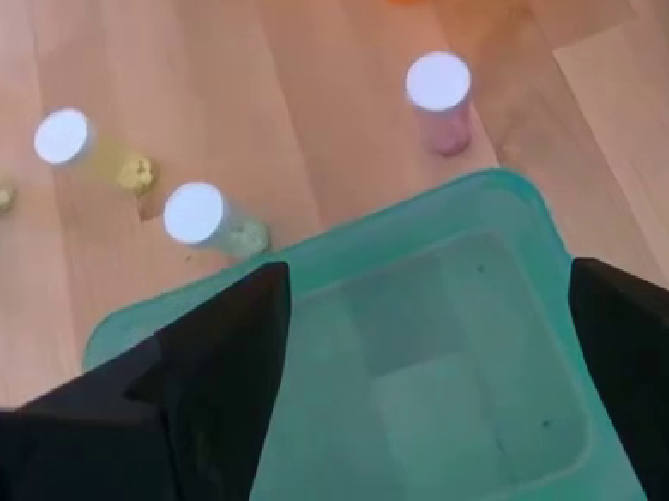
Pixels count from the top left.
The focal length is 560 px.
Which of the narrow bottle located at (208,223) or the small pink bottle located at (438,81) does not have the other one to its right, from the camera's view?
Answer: The small pink bottle.
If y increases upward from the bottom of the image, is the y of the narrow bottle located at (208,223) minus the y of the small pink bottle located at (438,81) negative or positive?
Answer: Negative.
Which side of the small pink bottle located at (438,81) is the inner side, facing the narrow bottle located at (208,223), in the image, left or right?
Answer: Left.
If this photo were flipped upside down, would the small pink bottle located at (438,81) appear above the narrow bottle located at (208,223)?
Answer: No.
